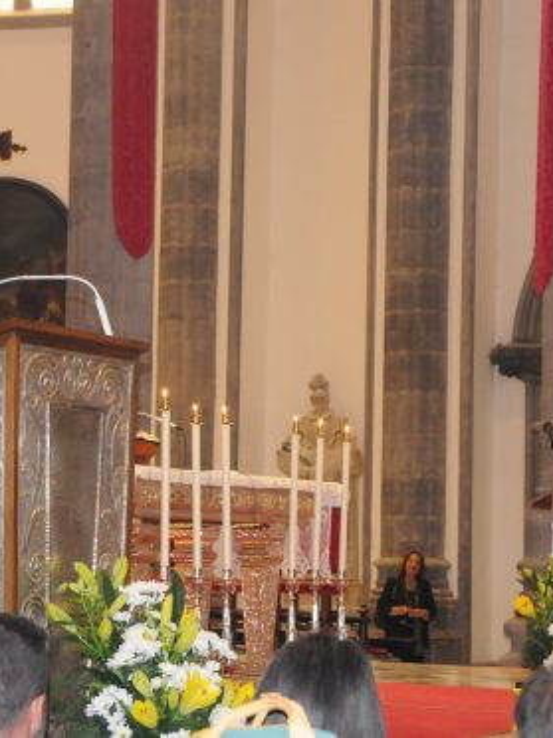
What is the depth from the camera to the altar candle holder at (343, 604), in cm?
660.2
